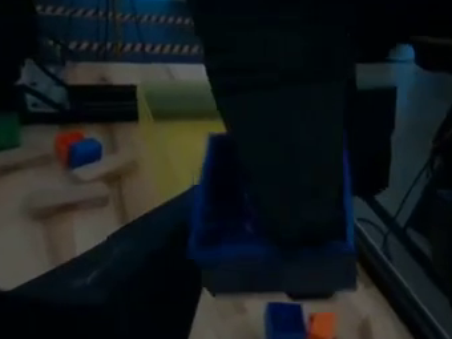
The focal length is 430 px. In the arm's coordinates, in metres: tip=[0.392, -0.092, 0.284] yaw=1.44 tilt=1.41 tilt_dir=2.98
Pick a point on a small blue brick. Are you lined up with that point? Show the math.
Small blue brick: at (283, 313)
Going straight down, the gripper lands: below the picture
Offset right in the picture ≈ 0.050 m
Offset up in the picture ≈ 0.166 m
Picture right, in the arm's axes = (cos(yaw), sin(yaw)) = (cos(1.44), sin(1.44)) = (0.130, 0.991)
Picture up, in the arm's axes = (-sin(yaw), cos(yaw)) = (-0.991, 0.130)
Move = offset right × picture right + offset up × picture up = 0.050 × (0.130, 0.991) + 0.166 × (-0.991, 0.130) = (-0.158, 0.071) m
Goal = tip + move = (0.392, -0.092) + (-0.158, 0.071) = (0.234, -0.021) m
Length of the move = √((-0.158)² + 0.071²) = 0.173 m
Lined up (within 0.02 m)? 0.173 ≥ 0.02, so no
